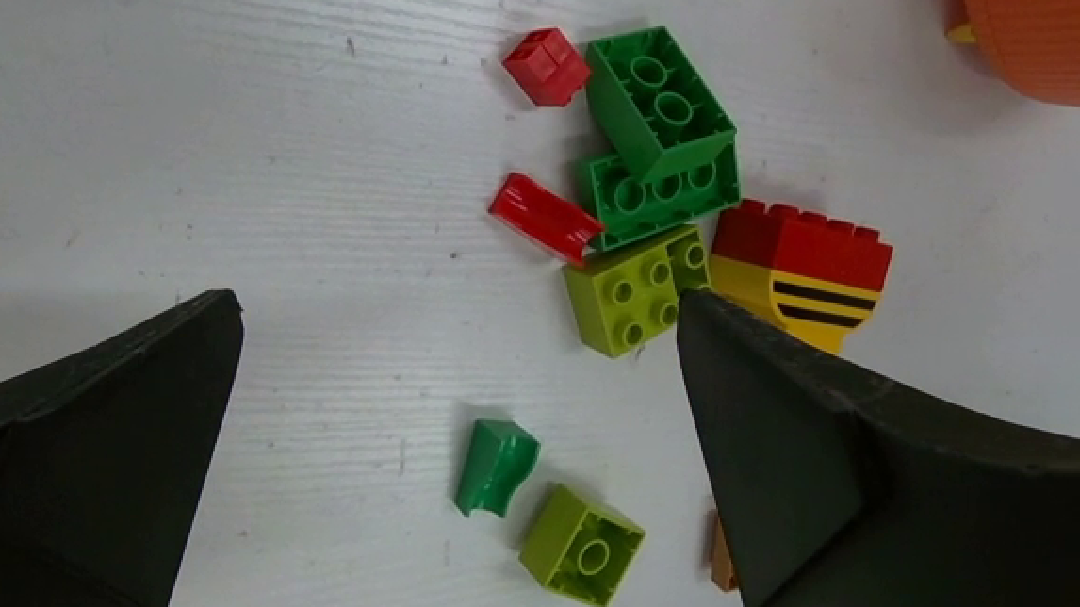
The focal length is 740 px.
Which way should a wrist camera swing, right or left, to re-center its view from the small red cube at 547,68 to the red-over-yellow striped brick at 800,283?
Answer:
right
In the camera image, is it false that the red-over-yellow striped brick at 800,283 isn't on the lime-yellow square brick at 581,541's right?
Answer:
yes
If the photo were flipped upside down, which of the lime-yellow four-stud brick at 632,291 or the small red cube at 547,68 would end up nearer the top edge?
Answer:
the lime-yellow four-stud brick
